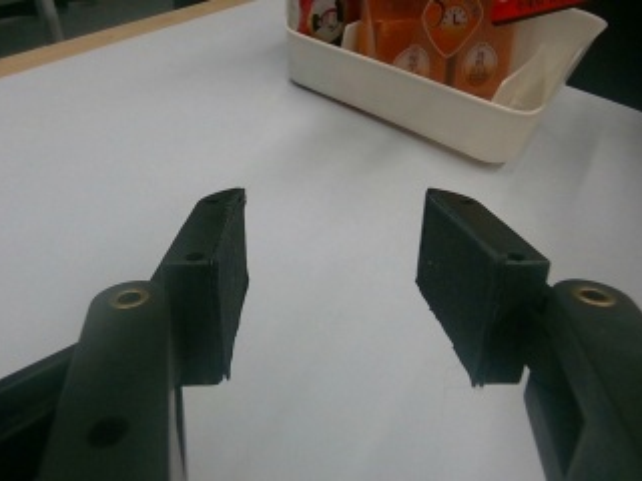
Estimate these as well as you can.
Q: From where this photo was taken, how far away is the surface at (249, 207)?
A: Around 28.0 centimetres
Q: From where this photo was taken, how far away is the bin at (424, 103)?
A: Around 33.6 centimetres
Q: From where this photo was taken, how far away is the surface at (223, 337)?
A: Around 8.4 centimetres
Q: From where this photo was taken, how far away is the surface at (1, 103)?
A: Around 32.3 centimetres
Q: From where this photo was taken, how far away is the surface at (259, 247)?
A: Around 25.6 centimetres
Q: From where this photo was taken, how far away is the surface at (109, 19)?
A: Around 199.4 centimetres
